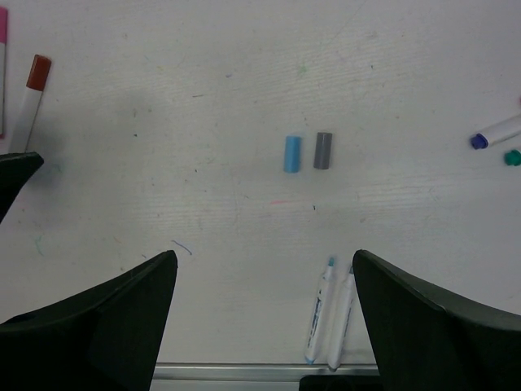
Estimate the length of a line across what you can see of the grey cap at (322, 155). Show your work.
True size: about 3.1 cm
Endpoints: (321, 169), (325, 132)
Size in pixels = sqrt((325 - 321)^2 + (169 - 132)^2) = 37 px
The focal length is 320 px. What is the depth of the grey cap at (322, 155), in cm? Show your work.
Distance = focal length * true size / size in pixels = 320 * 3.1 / 37 = 26.8 cm
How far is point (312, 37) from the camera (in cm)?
25.4
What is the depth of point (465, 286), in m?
0.281
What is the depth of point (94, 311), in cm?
7.7
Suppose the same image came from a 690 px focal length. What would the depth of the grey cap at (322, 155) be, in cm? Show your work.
Distance = focal length * true size / size in pixels = 690 * 3.1 / 37 = 57.8 cm
